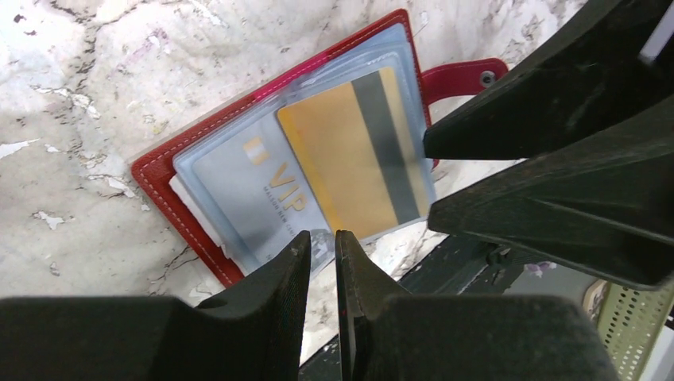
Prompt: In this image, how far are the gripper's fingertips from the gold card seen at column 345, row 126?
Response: 2.0 inches

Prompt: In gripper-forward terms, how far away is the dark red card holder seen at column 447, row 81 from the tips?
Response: 4.2 inches

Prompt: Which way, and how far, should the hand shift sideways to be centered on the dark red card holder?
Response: right by 2.9 inches

